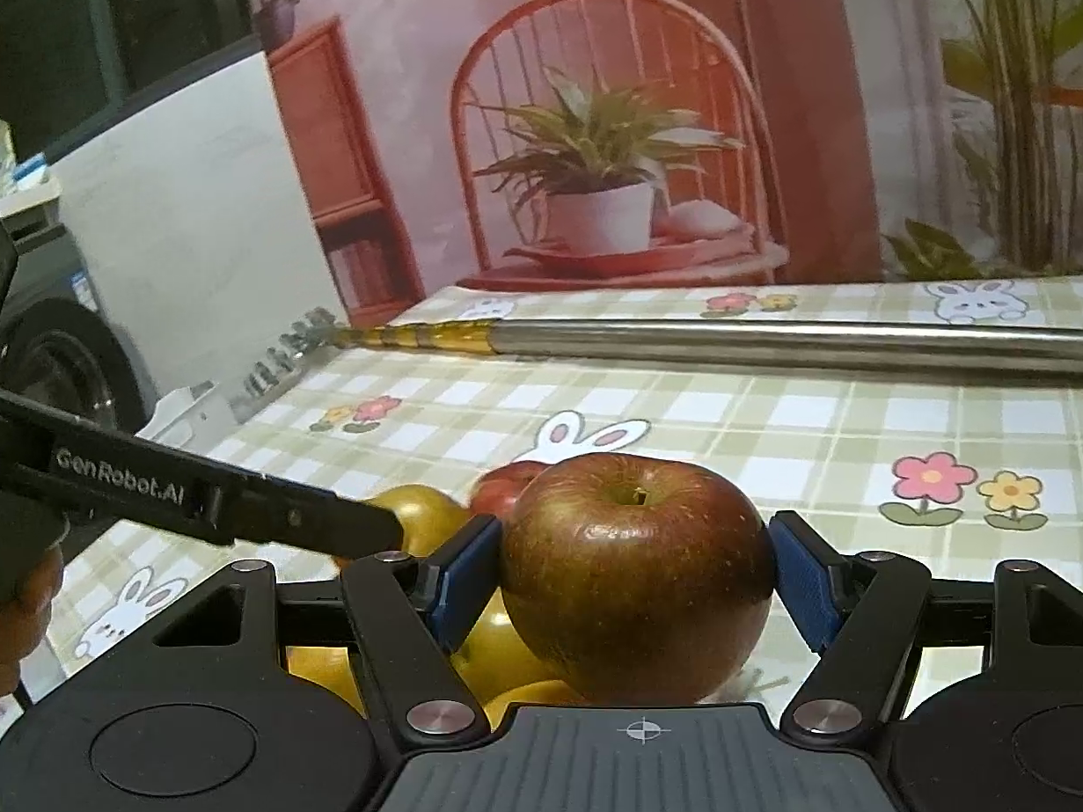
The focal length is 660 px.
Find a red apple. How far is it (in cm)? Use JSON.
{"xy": [633, 567], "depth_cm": 11.2}
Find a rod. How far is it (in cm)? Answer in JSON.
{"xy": [996, 356], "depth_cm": 33.5}
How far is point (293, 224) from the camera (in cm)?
131.3
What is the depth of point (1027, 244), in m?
0.62
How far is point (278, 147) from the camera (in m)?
1.24
